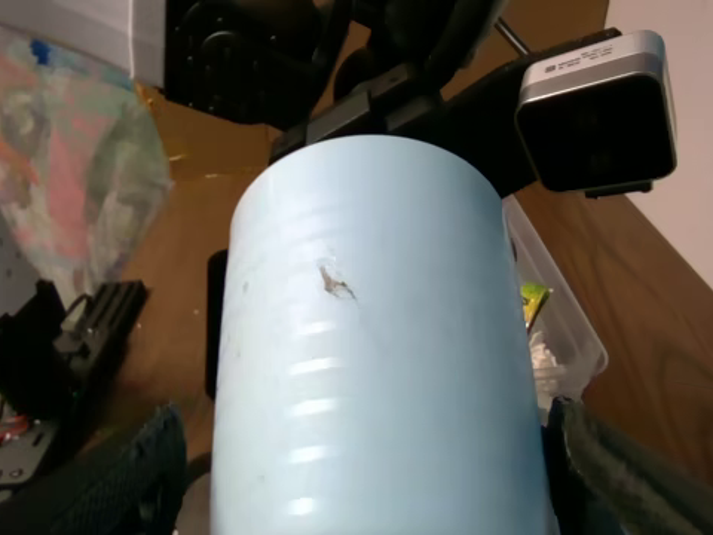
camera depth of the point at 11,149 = 94.2 cm
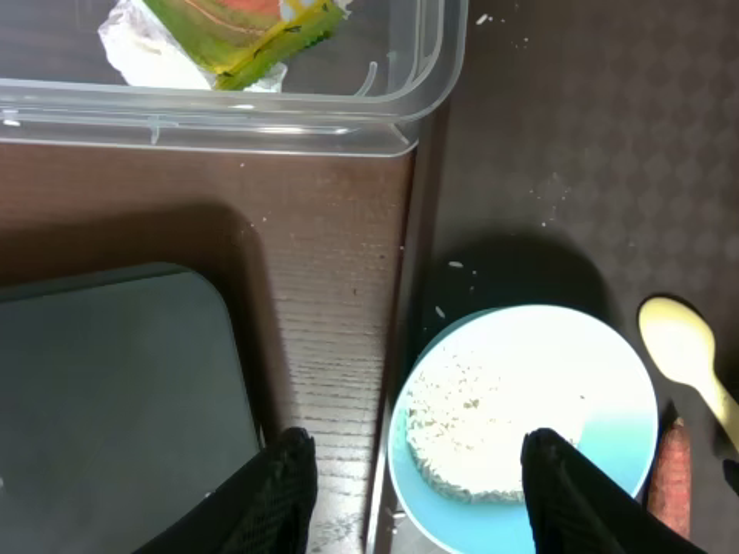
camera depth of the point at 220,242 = 24.0 cm
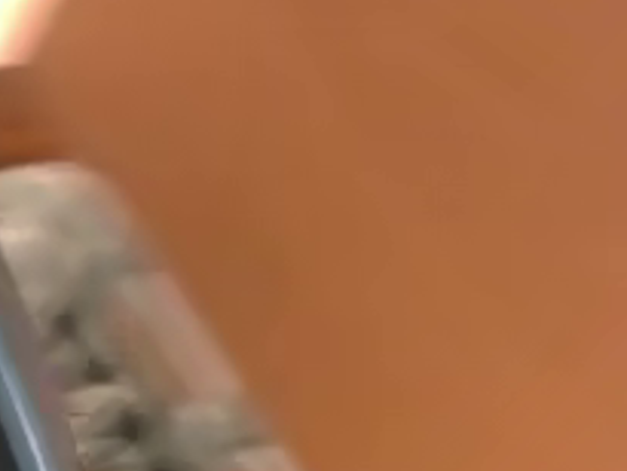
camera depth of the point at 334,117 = 48.1 cm
